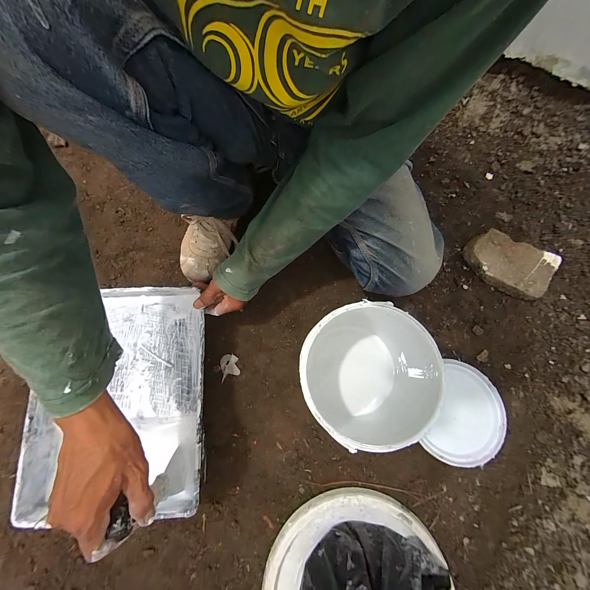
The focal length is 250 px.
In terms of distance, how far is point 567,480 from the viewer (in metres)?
0.43

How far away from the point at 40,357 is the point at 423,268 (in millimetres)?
492

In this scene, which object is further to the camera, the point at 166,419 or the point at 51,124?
the point at 166,419

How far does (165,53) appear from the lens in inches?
7.47

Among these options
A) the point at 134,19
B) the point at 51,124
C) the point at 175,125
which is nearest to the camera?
the point at 134,19

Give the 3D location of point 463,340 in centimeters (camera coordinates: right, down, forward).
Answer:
(34.1, 9.2, 50.4)

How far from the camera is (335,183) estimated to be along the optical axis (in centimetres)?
31.4

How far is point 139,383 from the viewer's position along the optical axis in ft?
1.43

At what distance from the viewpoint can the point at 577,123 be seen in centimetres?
58.7

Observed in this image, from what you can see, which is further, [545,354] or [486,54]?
[545,354]

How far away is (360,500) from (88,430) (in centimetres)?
41.4

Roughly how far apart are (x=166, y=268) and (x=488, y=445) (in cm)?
70.7

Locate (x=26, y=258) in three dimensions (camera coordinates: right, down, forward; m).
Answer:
(-0.230, -0.031, 0.214)

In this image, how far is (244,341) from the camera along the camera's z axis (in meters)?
0.52

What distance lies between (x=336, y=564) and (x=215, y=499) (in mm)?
218

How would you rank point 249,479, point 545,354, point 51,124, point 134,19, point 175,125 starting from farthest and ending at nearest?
point 545,354, point 249,479, point 175,125, point 51,124, point 134,19

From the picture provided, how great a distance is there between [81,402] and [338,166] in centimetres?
37.3

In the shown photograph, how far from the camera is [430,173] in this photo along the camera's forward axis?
0.62 meters

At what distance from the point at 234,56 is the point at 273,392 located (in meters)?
0.48

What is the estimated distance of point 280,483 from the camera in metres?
0.45

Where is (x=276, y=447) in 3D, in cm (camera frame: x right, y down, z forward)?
(-3.4, 28.5, 46.6)

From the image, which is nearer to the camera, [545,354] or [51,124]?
[51,124]

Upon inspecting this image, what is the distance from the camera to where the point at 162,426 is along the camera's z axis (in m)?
0.43
